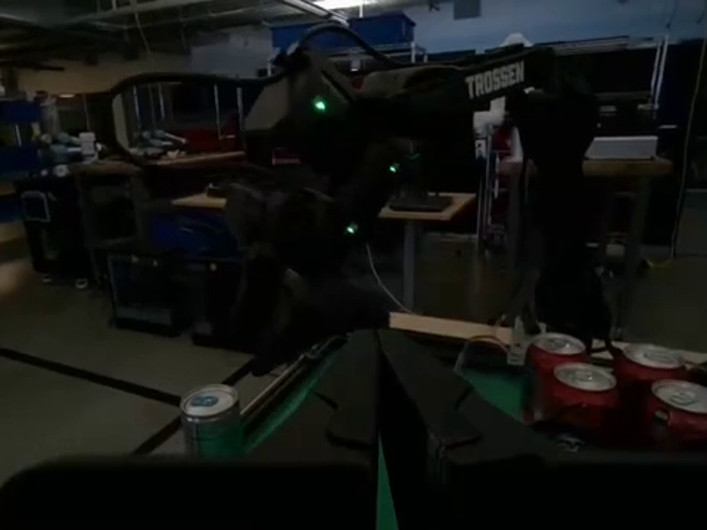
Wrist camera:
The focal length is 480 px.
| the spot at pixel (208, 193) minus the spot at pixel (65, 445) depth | 1.36 m. |
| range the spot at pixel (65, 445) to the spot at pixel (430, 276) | 2.53 m. |
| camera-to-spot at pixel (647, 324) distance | 2.68 m. |
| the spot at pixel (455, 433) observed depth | 0.06 m. |
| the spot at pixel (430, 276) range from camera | 3.57 m. |
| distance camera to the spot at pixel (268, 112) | 0.34 m. |
